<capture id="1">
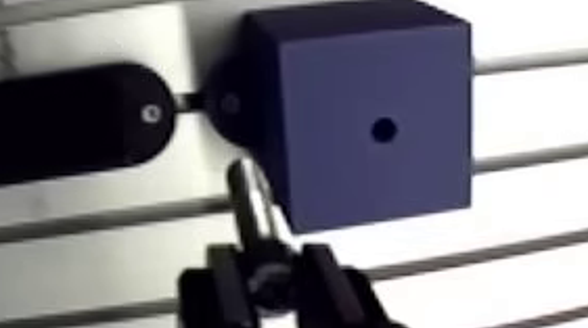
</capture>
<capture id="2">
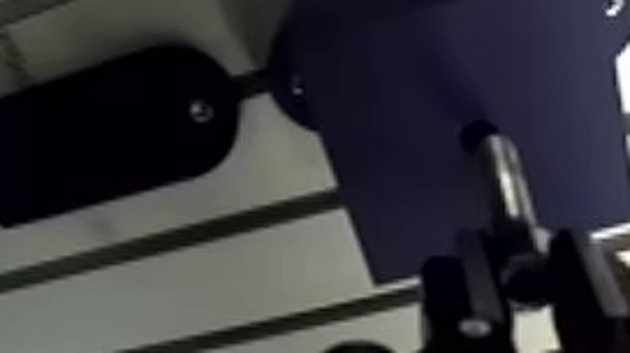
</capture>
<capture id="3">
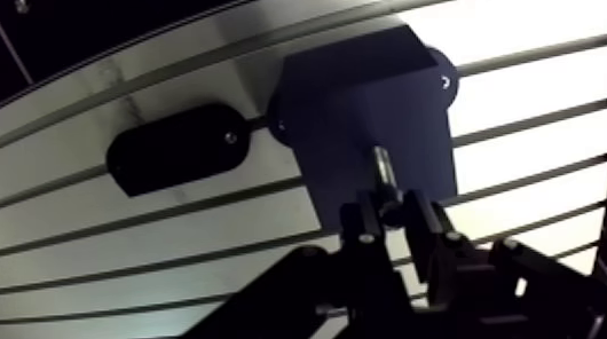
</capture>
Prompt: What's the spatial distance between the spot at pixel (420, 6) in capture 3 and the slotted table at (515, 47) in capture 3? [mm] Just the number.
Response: 68

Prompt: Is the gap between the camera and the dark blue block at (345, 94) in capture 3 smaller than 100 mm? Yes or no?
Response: No

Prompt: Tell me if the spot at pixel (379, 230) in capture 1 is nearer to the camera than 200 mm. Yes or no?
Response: No

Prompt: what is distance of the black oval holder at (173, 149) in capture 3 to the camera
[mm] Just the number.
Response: 273

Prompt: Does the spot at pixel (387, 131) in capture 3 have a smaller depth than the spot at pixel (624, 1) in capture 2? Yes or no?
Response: Yes

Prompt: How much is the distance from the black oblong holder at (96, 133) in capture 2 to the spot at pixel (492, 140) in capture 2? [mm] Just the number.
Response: 140

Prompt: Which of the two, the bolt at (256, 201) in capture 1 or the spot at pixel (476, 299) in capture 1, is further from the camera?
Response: spot at pixel (476, 299) in capture 1

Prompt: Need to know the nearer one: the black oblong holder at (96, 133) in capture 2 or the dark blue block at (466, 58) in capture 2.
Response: dark blue block

